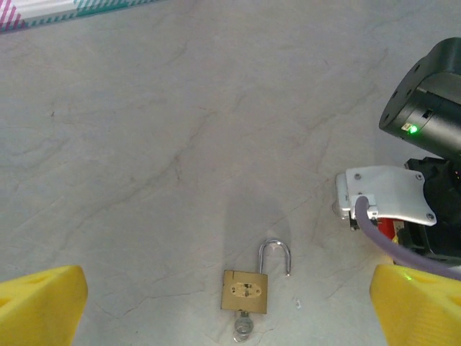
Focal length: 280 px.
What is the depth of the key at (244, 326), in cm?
29.5
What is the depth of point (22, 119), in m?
0.388
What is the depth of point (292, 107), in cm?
42.3
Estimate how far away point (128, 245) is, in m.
0.323
